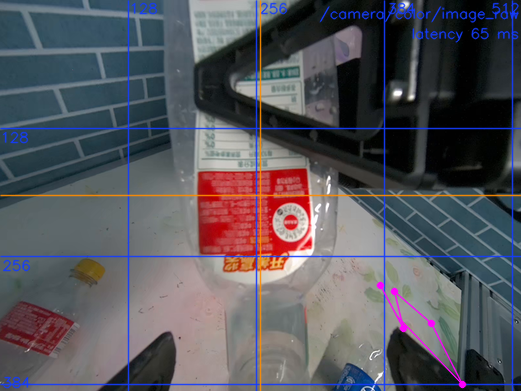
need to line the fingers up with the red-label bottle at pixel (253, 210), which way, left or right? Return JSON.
{"value": "left"}
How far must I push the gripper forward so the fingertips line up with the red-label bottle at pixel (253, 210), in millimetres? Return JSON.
{"value_mm": 20}
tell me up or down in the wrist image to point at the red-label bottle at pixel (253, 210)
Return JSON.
{"value": "up"}
